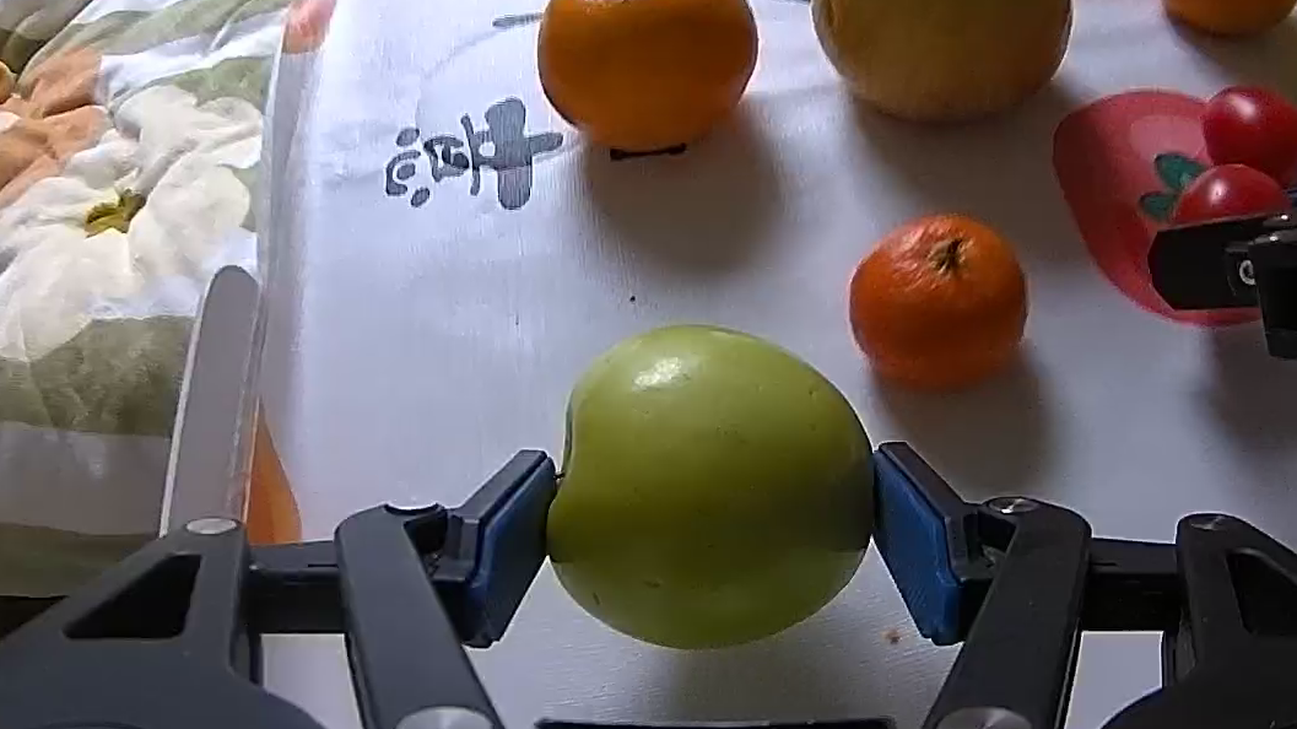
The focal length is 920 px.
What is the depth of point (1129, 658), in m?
0.15
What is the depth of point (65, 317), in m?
0.49
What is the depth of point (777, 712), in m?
0.16
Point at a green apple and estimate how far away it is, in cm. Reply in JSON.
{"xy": [709, 487], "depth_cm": 12.4}
